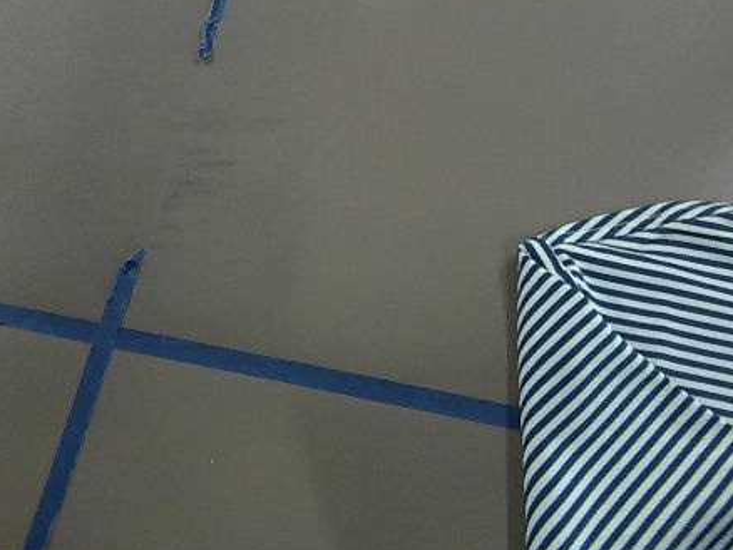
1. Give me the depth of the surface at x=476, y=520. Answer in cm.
The surface at x=476, y=520 sits about 32.3 cm away.
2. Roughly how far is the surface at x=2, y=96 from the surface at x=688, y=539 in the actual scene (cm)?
Roughly 37.8 cm in a straight line.
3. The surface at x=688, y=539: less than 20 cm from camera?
No.
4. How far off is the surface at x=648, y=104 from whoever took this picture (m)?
Around 0.385 m.
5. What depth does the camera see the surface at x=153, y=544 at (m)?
Looks like 0.322 m.
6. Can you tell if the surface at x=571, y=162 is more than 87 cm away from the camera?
No.
